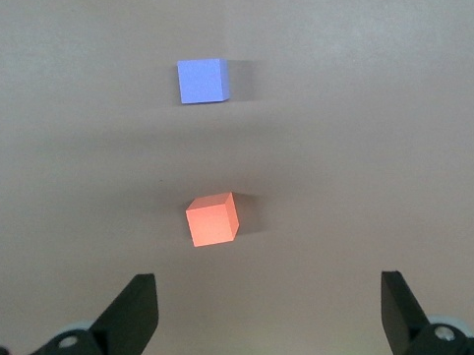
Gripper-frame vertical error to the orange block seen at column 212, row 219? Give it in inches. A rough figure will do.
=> Move 4 in down.
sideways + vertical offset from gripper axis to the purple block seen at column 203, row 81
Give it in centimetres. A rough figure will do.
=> Shift 11 cm left and 10 cm up.
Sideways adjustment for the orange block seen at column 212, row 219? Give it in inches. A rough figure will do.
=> 4 in left, roughly.
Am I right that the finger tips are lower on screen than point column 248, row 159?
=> Yes.
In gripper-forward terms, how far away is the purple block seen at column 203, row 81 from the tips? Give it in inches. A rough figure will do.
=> It's 15 in.
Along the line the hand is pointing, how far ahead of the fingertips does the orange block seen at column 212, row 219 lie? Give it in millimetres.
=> About 401 mm.
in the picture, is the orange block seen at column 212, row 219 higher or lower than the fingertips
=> The orange block seen at column 212, row 219 is higher in the picture.
